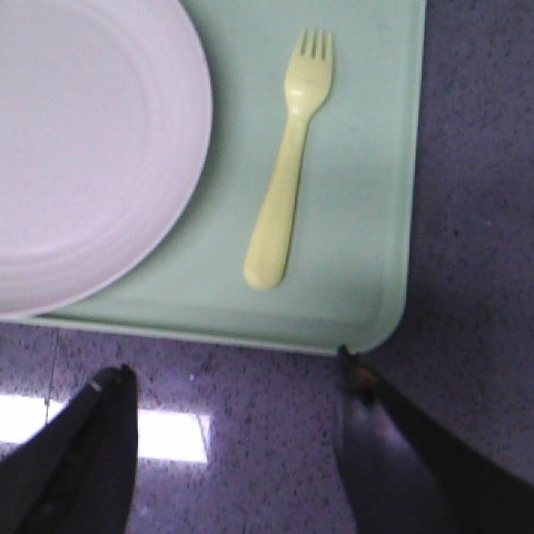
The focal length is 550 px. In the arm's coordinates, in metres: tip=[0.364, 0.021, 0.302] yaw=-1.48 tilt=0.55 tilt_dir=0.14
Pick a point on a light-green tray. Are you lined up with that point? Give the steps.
Light-green tray: pixel (340, 295)
Spot straight below the gripper: (245, 376)
Offset right in the image ≈ 0.054 m
Offset up in the image ≈ 0.042 m
Image right, in the arm's axes = (cos(yaw), sin(yaw)) = (cos(-1.48), sin(-1.48)) = (0.091, -0.996)
Image up, in the arm's axes = (-sin(yaw), cos(yaw)) = (0.996, 0.091)
Move = offset right × image right + offset up × image up = 0.054 × (0.091, -0.996) + 0.042 × (0.996, 0.091) = (0.047, -0.050) m
New position = tip + move = (0.364, 0.021) + (0.047, -0.050) = (0.411, -0.029) m
Length of the move = √(0.047² + (-0.050)²) = 0.069 m
Lined up (within 0.02 m)? 0.069 ≥ 0.02, so no
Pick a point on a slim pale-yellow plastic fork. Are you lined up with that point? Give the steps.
Slim pale-yellow plastic fork: pixel (308, 77)
Spot straight below the gripper: (245, 376)
Offset right in the image ≈ 0.040 m
Offset up in the image ≈ 0.166 m
Image right, in the arm's axes = (cos(yaw), sin(yaw)) = (cos(-1.48), sin(-1.48)) = (0.091, -0.996)
Image up, in the arm's axes = (-sin(yaw), cos(yaw)) = (0.996, 0.091)
Move = offset right × image right + offset up × image up = 0.040 × (0.091, -0.996) + 0.166 × (0.996, 0.091) = (0.169, -0.025) m
New position = tip + move = (0.364, 0.021) + (0.169, -0.025) = (0.533, -0.004) m
Length of the move = √(0.169² + (-0.025)²) = 0.171 m
Lined up (within 0.02 m)? 0.171 ≥ 0.02, so no
